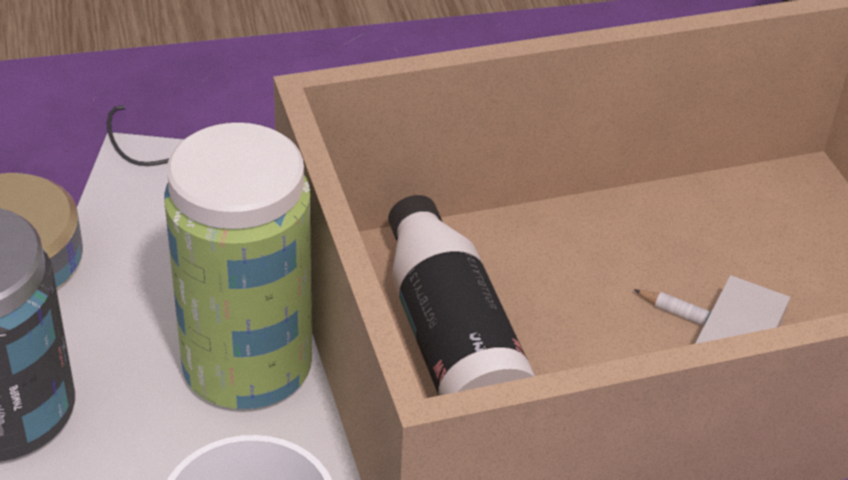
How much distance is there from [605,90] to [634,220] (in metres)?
0.09

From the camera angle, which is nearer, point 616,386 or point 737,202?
point 616,386

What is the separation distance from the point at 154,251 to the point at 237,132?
17.5cm

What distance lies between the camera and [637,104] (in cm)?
90.5

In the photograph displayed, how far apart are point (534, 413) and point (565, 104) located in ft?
0.90

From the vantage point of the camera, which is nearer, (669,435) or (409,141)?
(669,435)

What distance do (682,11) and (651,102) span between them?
0.721ft

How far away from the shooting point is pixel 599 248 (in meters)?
0.91

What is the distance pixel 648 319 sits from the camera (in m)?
0.86

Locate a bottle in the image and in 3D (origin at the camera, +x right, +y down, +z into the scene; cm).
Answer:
(451, 303), at (1.5, 3.4, 79.8)

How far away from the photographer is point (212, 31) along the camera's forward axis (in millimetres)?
2201

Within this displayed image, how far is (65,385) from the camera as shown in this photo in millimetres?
775

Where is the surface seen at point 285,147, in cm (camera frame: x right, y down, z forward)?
(-6.9, -4.6, 73.8)

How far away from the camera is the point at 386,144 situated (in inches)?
34.16

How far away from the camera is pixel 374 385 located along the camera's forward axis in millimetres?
696

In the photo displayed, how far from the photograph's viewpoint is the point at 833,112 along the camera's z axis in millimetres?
962

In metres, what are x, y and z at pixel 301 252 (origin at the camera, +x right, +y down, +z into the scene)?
(-0.062, 0.006, 0.748)
